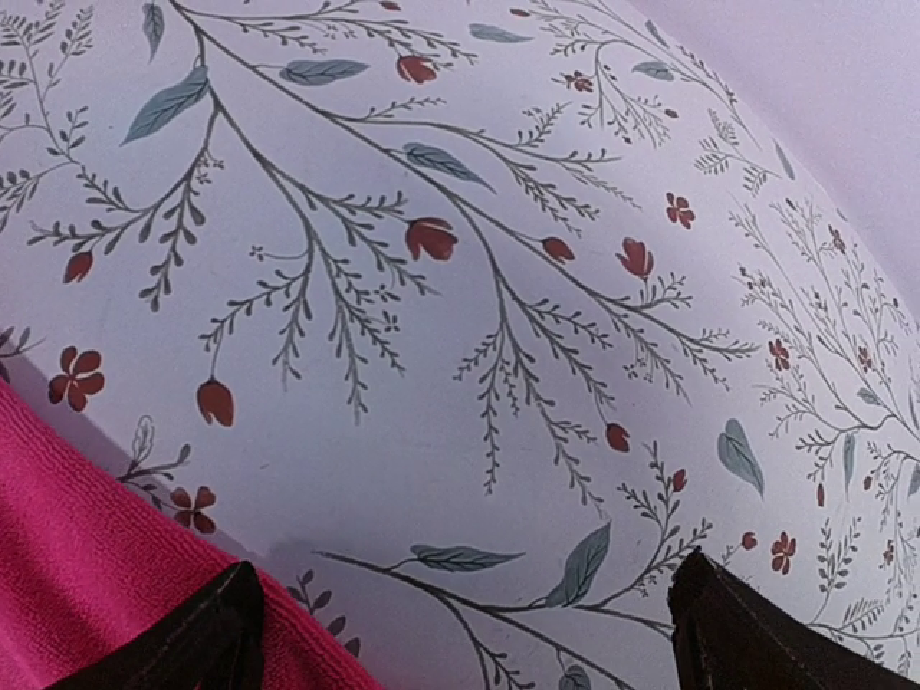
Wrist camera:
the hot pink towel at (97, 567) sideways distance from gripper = Left 0.084 m
